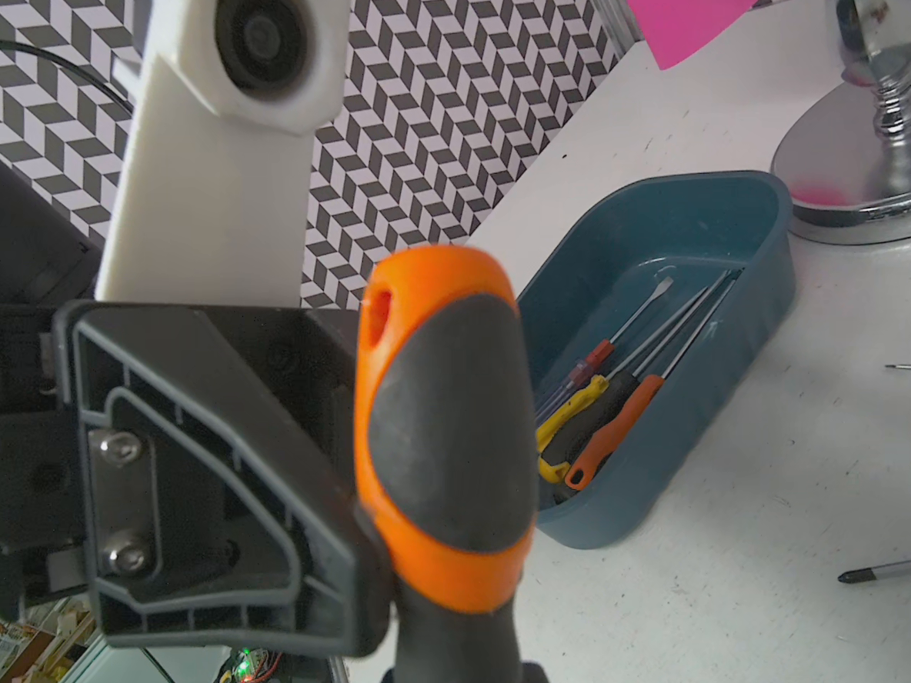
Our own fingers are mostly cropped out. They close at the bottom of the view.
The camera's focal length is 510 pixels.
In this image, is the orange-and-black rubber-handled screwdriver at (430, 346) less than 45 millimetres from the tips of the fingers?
No
